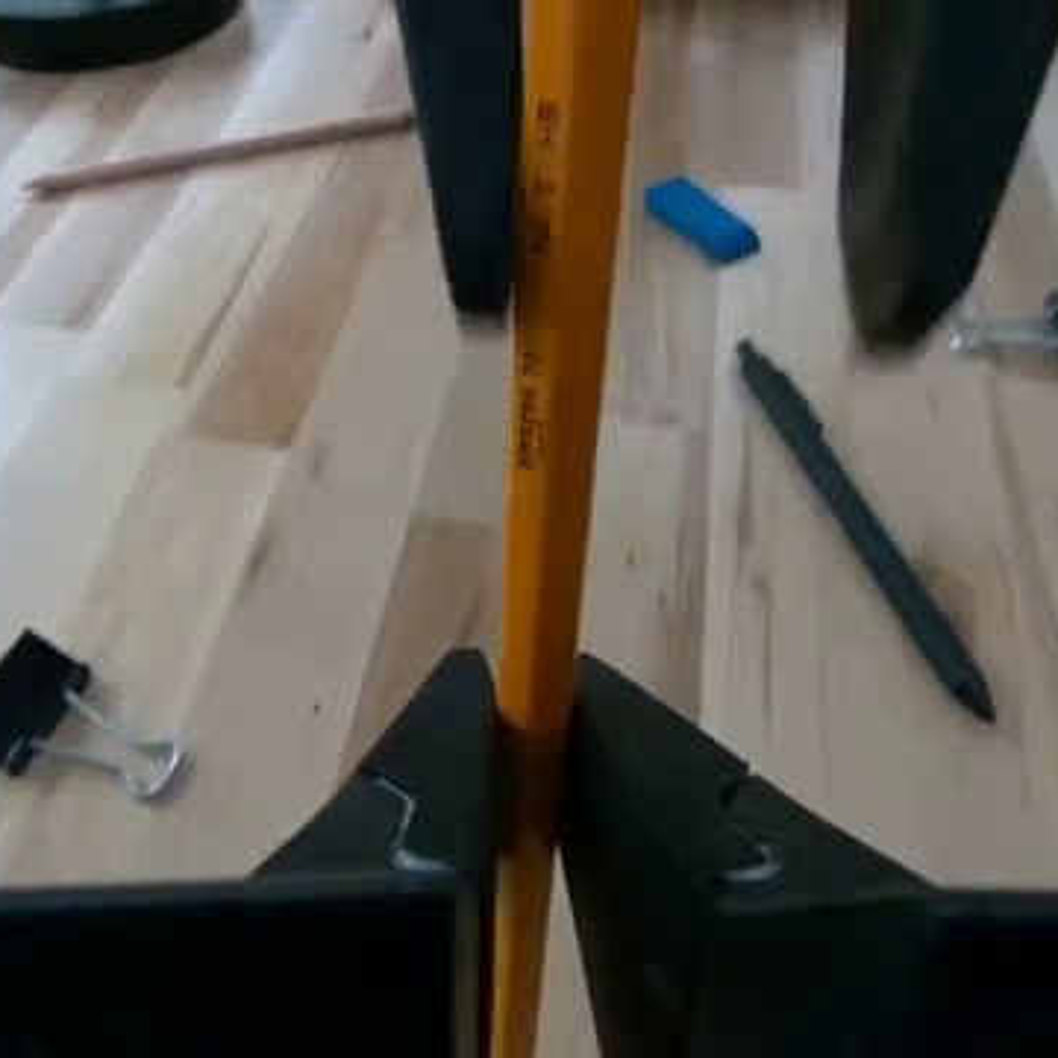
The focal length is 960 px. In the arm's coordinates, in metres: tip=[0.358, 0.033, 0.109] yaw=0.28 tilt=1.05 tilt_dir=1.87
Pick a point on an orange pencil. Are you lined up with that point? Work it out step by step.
Orange pencil: pixel (545, 442)
Spot straight below the gripper: (550, 703)
Gap right in the image: about -0.002 m
Gap up in the image: about 0.000 m
Image right, in the arm's axes = (cos(yaw), sin(yaw)) = (cos(0.28), sin(0.28)) = (0.961, 0.276)
Image up, in the arm's axes = (-sin(yaw), cos(yaw)) = (-0.276, 0.961)
Move = gap right * image right + gap up * image up = -0.002 * (0.961, 0.276) + 0.000 * (-0.276, 0.961) = (-0.002, -0.001) m
New position = tip + move = (0.358, 0.033) + (-0.002, -0.001) = (0.356, 0.032) m
Distance to move = sqrt((-0.002)^2 + (-0.001)^2) = 0.002 m
Lined up (within 0.02 m)? 0.002 < 0.02, so yes
